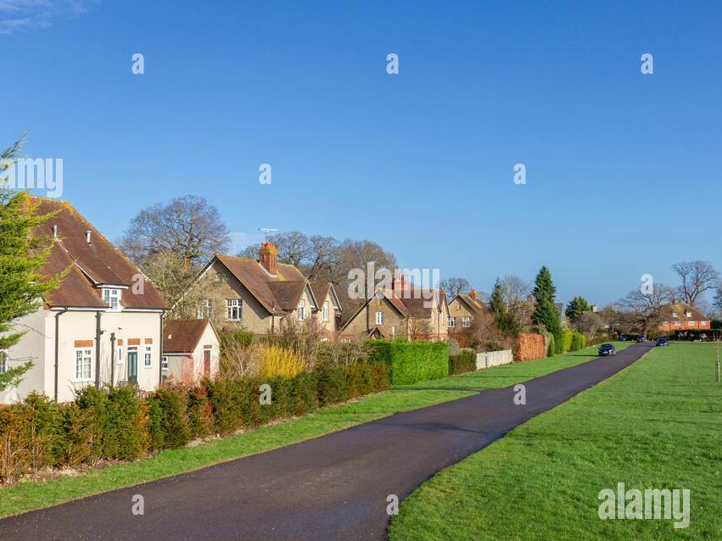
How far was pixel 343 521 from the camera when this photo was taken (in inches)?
386

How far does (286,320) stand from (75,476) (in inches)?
827

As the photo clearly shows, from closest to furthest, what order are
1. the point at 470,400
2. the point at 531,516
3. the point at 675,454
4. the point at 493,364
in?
the point at 531,516, the point at 675,454, the point at 470,400, the point at 493,364

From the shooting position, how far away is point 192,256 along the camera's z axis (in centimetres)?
5940

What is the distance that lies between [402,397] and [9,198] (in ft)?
60.7

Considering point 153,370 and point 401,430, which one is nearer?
point 401,430

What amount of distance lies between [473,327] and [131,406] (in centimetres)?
4657

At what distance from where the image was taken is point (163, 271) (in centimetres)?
4398

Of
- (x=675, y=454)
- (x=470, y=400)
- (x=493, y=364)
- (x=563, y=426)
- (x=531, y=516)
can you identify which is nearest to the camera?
(x=531, y=516)

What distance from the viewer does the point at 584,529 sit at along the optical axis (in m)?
8.54

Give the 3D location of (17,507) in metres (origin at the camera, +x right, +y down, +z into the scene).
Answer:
(-5.35, 3.71, 10.56)

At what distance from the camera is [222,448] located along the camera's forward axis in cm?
1653

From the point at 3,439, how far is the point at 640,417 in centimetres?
1709

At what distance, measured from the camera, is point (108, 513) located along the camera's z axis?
10300mm

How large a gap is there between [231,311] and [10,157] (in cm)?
3189

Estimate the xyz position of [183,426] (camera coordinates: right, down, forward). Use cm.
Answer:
(-438, 387, 1676)

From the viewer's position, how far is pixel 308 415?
23765 millimetres

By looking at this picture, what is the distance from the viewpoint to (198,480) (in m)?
12.9

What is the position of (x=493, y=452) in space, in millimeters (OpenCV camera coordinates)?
(3030, 4167, 15098)

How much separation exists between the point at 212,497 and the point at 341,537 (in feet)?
11.0

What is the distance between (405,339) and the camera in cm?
4530

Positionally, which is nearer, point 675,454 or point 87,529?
point 87,529

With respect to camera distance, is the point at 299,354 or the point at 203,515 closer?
the point at 203,515
